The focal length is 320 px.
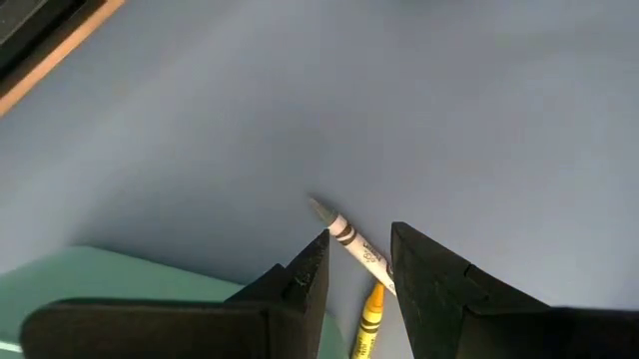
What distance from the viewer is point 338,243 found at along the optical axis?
140 millimetres

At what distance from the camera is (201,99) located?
0.120 m

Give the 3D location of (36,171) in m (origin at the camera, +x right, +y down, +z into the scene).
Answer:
(-0.114, -0.005, 0.128)

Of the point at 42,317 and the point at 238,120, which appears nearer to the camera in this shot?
the point at 42,317

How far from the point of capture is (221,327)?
0.116ft

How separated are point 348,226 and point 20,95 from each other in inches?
5.22

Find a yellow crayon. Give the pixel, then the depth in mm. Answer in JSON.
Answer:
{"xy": [368, 318], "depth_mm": 147}

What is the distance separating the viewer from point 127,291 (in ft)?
0.374

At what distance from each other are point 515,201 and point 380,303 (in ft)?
0.240

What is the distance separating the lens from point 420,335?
0.079m

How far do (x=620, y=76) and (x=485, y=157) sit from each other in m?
0.056

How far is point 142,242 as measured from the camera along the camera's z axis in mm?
139

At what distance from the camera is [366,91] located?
12.0cm

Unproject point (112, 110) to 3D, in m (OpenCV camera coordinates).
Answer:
(-0.079, -0.027, 0.120)

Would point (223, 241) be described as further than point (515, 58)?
Yes

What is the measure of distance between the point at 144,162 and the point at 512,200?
5.99 inches

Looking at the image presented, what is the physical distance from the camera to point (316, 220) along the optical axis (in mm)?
137

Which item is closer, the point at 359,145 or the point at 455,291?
the point at 455,291

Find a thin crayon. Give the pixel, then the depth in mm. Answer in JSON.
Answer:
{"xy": [349, 242], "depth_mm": 134}
